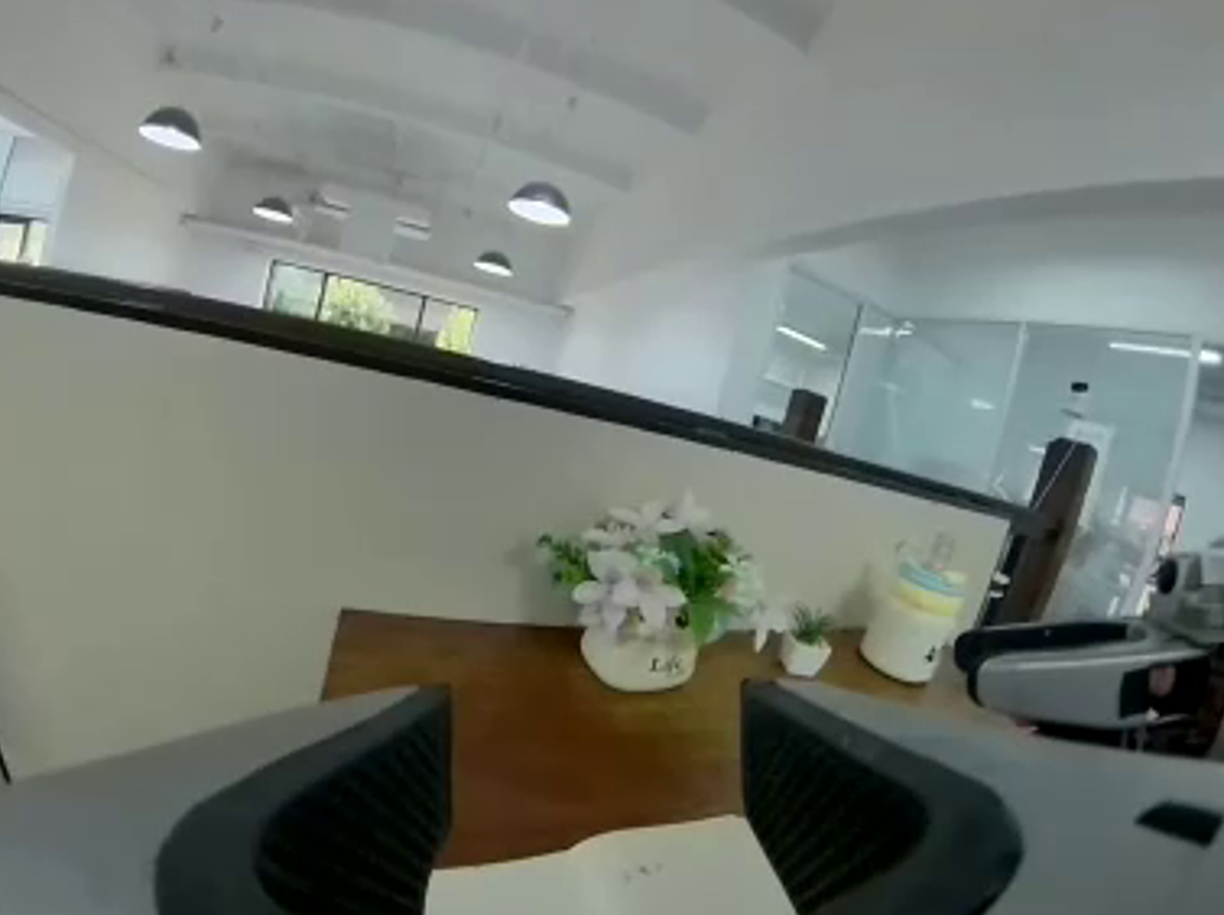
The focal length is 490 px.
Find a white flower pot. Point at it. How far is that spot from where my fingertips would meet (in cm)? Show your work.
Where the fingertips would meet: at (630, 678), depth ≈ 11.0 cm
White flower pot: at (663, 660), depth ≈ 47.2 cm
Forward = object depth - fingertip depth = 47.2 - 11.0 = 36.2 cm
Right of the fingertips ≈ 6.0 cm
Down from the fingertips ≈ 15.7 cm
Straight-line distance = sqrt(forward^2 + right^2 + down^2) = sqrt(36.2^2 + 6.0^2 + 15.7^2) = 39.9 cm
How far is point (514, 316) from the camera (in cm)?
560.1
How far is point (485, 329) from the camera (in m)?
5.539
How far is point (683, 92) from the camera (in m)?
3.340
